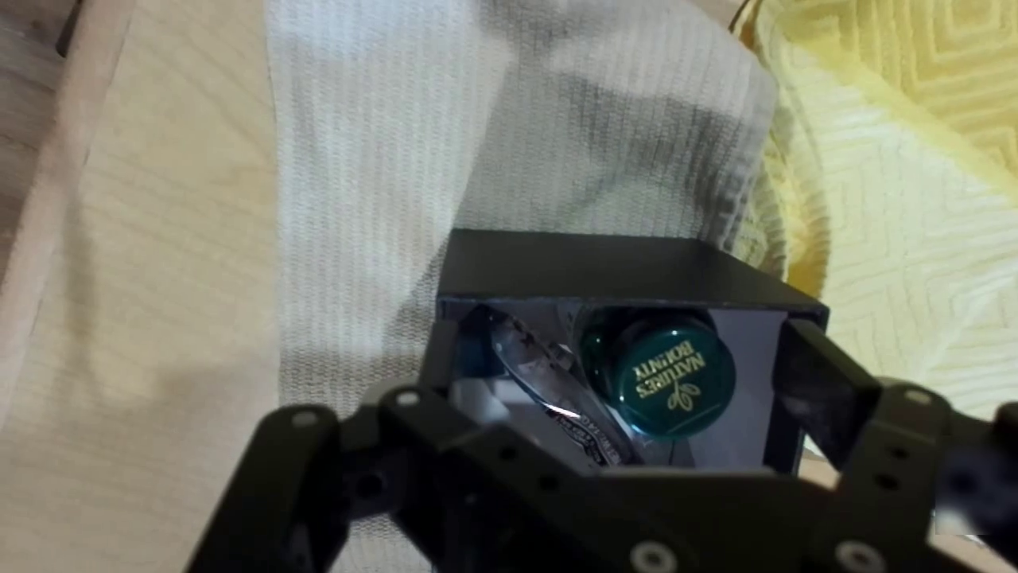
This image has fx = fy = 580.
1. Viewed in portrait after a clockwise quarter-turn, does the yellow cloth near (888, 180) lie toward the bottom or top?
bottom
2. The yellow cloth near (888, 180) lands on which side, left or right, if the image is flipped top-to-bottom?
right
